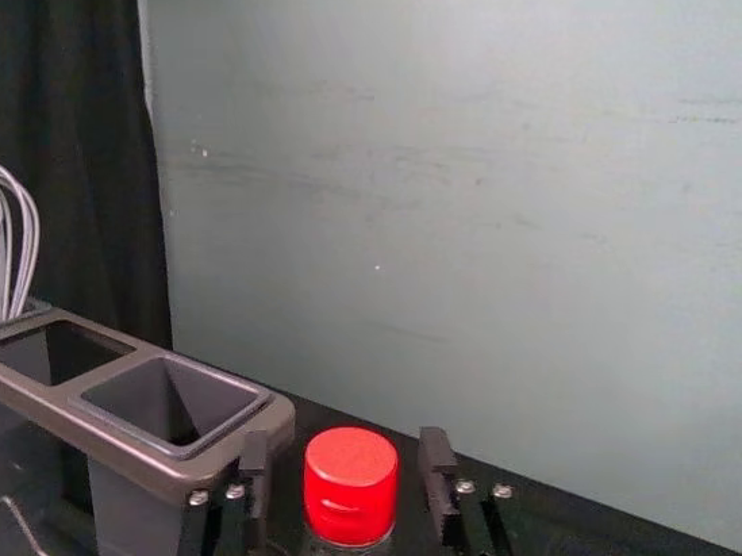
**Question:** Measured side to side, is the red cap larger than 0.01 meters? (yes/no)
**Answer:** Yes

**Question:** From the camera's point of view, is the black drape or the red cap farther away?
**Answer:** The black drape

